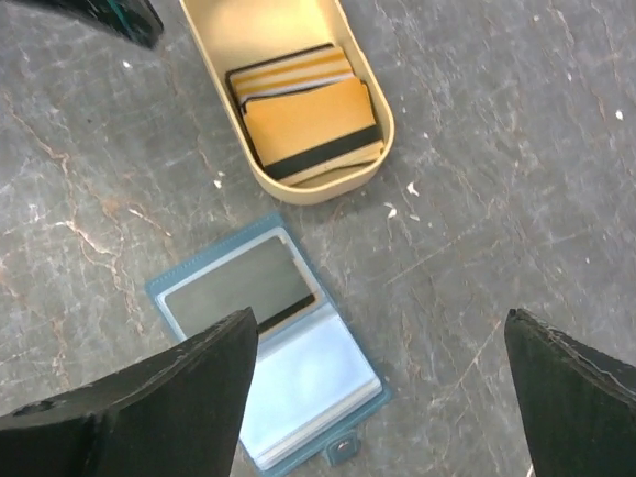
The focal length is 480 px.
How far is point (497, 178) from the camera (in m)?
0.382
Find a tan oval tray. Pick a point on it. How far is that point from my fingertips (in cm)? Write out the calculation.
Where the fingertips would meet: pixel (380, 319), depth ≈ 15.0 cm
Tan oval tray: pixel (246, 32), depth ≈ 35.6 cm
Forward = object depth - fingertip depth = 35.6 - 15.0 = 20.6 cm
Right of the fingertips ≈ -10.3 cm
Down from the fingertips ≈ -19.2 cm
Total distance = √(forward² + right² + down²) = √(20.6² + (-10.3)² + (-19.2)²) = 30.0 cm
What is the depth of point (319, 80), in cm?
34.4
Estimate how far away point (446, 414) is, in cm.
34.6
